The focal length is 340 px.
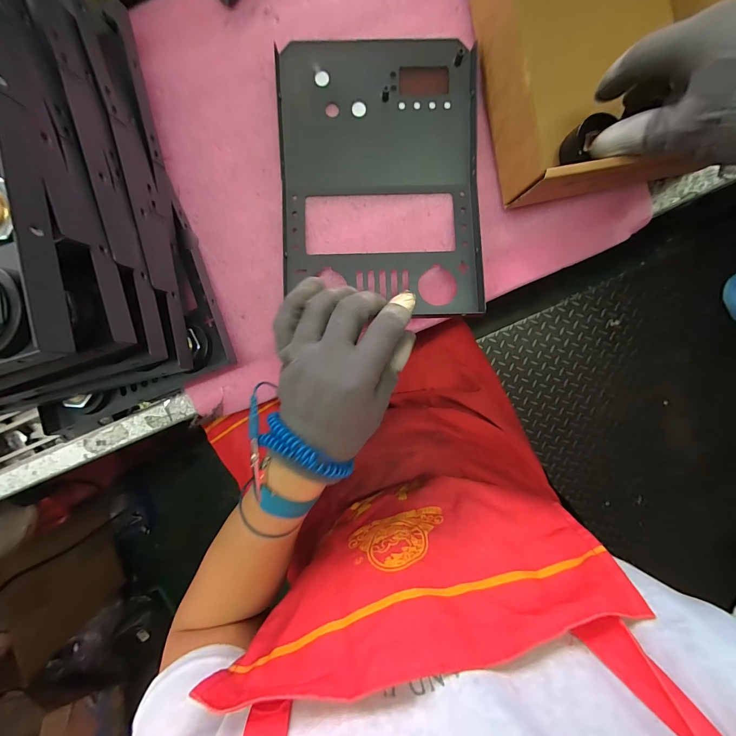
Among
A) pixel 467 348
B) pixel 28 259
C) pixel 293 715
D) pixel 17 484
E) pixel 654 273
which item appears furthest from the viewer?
pixel 654 273

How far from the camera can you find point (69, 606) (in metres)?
0.818

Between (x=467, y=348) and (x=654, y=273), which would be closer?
(x=467, y=348)

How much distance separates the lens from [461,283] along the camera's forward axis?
0.888ft

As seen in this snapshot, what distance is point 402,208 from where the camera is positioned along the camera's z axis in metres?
0.277

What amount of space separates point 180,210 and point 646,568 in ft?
5.130

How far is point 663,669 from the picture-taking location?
162mm

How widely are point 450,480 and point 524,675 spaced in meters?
0.140

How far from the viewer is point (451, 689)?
0.582 feet

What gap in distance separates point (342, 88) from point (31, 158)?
8.49 inches

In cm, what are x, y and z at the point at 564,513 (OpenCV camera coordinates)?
(15.4, 11.3, 26.6)

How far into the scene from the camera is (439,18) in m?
0.264

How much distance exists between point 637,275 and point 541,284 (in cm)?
34.3

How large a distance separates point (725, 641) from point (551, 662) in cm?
7.9

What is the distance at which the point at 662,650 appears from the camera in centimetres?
16.6

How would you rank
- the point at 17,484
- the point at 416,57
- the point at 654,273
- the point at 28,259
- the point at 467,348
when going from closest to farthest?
the point at 28,259
the point at 416,57
the point at 17,484
the point at 467,348
the point at 654,273

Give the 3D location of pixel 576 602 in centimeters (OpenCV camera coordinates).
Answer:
(11.6, 13.0, 19.0)

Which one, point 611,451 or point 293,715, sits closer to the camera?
point 293,715

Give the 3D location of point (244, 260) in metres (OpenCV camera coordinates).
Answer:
(-0.100, -0.088, 0.277)

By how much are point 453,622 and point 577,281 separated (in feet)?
3.593

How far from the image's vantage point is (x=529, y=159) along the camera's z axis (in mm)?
234

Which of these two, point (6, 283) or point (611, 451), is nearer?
point (6, 283)

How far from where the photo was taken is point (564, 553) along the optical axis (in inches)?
8.87
